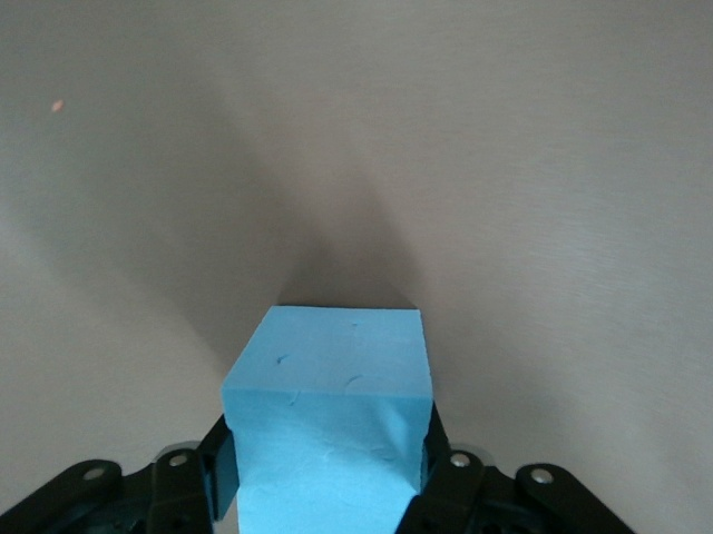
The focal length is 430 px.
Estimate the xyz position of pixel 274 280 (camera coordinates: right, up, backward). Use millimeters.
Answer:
(-35, -4, -177)

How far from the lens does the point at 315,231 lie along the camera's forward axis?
16.8 cm

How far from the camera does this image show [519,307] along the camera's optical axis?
17.1 cm

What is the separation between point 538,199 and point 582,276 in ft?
0.116

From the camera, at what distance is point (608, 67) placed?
0.141m

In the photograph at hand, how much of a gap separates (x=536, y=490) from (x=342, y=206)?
0.362 feet

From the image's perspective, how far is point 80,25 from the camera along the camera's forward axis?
151 millimetres

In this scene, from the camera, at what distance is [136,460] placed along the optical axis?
21.5cm

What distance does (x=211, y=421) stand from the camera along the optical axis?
0.667ft

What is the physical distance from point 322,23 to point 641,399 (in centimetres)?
19.3

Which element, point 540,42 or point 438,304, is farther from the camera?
point 438,304

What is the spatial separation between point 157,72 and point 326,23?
0.064m

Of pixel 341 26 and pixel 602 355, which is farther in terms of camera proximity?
pixel 602 355

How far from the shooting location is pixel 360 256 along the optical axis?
0.170 m

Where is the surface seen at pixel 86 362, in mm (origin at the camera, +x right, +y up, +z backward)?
(-127, -42, -198)

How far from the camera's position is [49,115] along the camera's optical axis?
0.162 meters

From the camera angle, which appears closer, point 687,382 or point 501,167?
point 501,167
